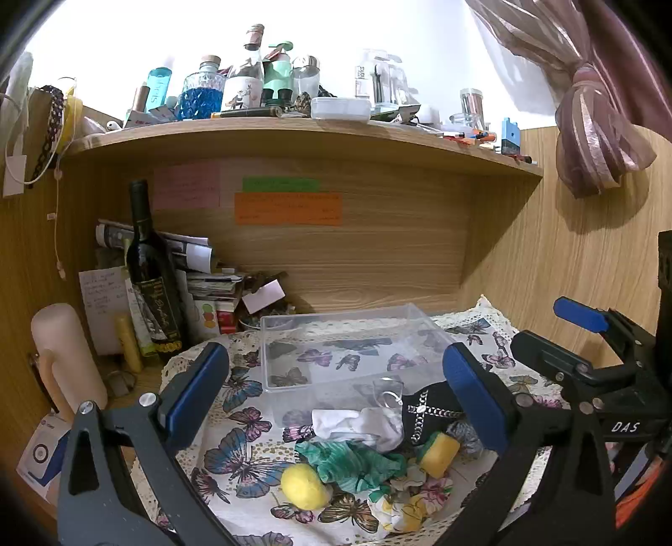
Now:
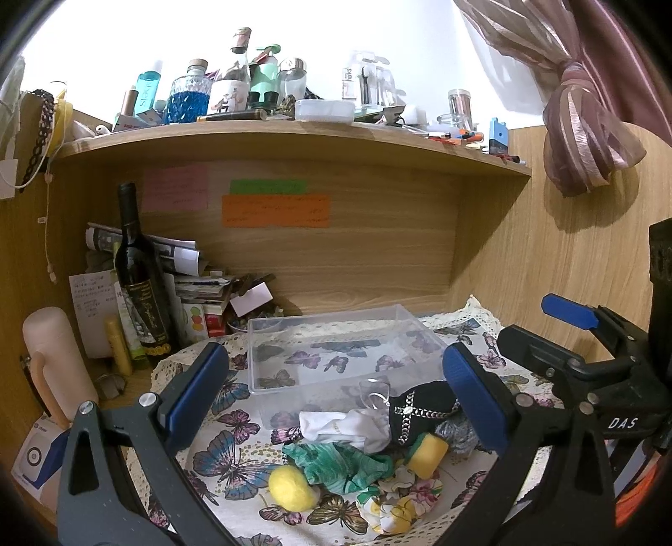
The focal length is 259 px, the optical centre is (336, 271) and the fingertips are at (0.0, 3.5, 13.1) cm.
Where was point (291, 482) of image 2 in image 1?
[304, 480]
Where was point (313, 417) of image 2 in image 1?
[325, 415]
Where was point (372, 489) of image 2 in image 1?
[384, 487]
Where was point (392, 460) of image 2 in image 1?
[405, 458]
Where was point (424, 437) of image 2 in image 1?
[436, 435]
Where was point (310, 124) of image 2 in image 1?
[326, 122]
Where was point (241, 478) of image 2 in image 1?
[253, 476]
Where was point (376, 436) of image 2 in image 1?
[389, 434]
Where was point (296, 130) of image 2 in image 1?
[312, 128]
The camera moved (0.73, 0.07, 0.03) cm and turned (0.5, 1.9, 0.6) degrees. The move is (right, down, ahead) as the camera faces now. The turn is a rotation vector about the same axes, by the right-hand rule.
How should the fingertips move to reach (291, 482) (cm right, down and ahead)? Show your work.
Match in image 1: (304, 480)
Lens distortion: too large to triangulate
Depth ≈ 15.8 cm
Right of the camera ≈ -3.7 cm
Down from the camera ≈ 17.4 cm
From the fingertips = (right, down, depth) − fingertips = (-3.7, 17.4, 15.8) − (0.0, 3.5, 13.1) = (-3.7, 13.9, 2.7) cm
If I closed now, would that point be between the fingertips? no
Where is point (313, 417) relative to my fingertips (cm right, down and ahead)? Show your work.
Match in image 1: (325, 415)
Lens distortion: too large to triangulate
Depth ≈ 25.7 cm
Right of the camera ≈ -2.6 cm
Down from the camera ≈ 16.4 cm
From the fingertips = (right, down, depth) − fingertips = (-2.6, 16.4, 25.7) − (0.0, 3.5, 13.1) = (-2.6, 12.9, 12.6) cm
If I closed now, would that point be between the fingertips? no
